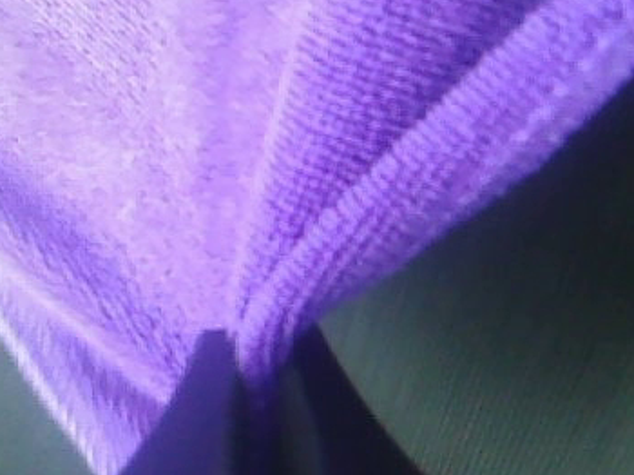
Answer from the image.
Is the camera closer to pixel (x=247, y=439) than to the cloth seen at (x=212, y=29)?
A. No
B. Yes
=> B
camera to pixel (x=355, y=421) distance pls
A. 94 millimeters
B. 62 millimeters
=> A
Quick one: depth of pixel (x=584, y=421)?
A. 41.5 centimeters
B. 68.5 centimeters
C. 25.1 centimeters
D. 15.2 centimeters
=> D
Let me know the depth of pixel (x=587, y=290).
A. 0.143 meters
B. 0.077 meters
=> A
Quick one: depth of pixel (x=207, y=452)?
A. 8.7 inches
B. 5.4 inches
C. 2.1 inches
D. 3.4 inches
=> D
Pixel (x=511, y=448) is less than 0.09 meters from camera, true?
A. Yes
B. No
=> B
